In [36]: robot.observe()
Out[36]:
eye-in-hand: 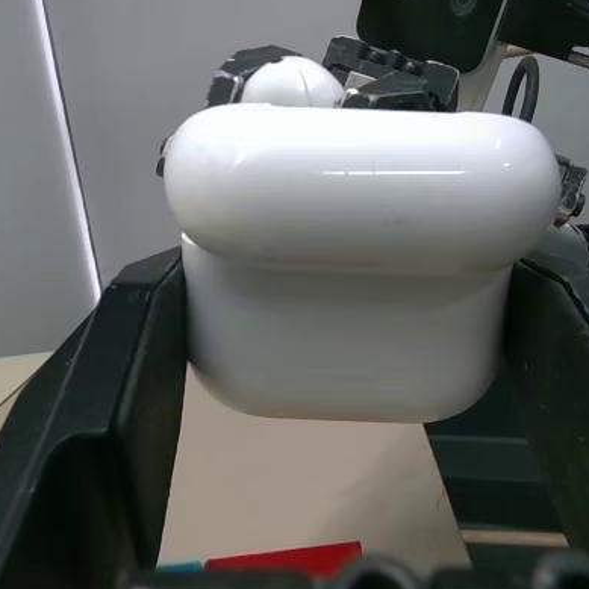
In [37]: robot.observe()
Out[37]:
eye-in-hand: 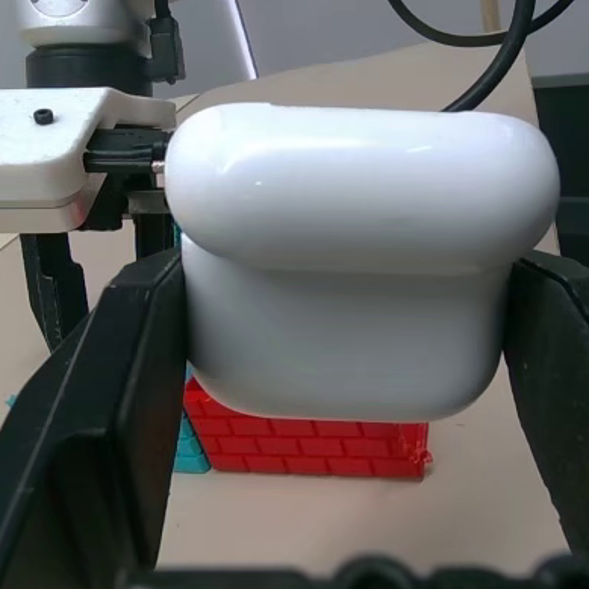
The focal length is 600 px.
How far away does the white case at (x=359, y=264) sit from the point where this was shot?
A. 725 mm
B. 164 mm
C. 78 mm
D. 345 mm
C
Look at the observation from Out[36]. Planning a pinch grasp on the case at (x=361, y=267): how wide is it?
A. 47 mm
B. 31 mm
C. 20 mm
A
